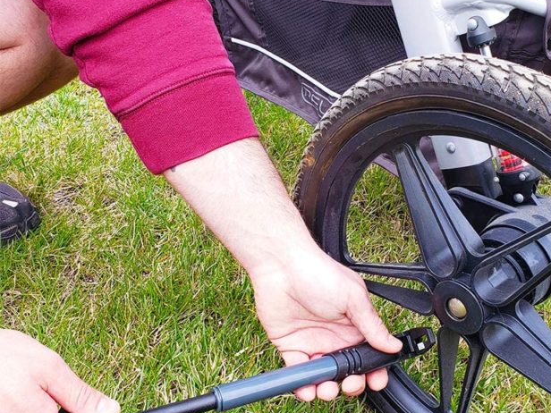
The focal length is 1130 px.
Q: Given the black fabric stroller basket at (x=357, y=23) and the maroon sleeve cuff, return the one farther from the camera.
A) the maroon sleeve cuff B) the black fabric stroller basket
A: B
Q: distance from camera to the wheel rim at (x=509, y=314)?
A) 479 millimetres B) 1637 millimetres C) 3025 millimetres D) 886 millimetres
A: D
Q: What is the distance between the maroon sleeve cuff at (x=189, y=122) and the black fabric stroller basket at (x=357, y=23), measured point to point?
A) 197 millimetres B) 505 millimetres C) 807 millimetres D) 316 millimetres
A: D
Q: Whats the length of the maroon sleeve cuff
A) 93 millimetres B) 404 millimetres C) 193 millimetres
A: A
